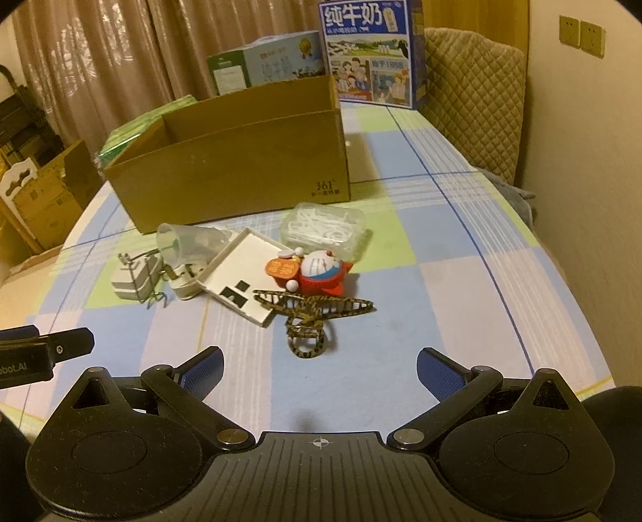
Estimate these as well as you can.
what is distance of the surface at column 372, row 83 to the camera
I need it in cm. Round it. about 59 centimetres
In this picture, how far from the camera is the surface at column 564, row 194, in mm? about 647 millimetres
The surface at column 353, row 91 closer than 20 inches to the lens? no
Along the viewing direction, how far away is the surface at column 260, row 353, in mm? about 257 millimetres
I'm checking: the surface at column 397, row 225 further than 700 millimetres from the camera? no
